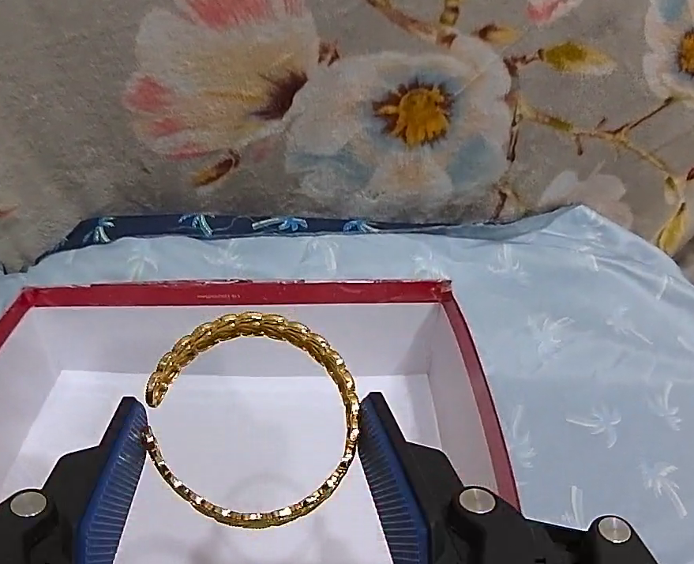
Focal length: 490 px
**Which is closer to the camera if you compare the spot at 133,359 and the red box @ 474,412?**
red box @ 474,412

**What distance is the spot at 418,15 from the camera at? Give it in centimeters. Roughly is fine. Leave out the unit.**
36

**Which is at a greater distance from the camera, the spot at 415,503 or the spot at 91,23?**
spot at 91,23

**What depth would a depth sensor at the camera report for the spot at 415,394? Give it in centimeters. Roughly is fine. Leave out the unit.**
37

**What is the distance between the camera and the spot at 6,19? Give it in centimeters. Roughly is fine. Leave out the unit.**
31

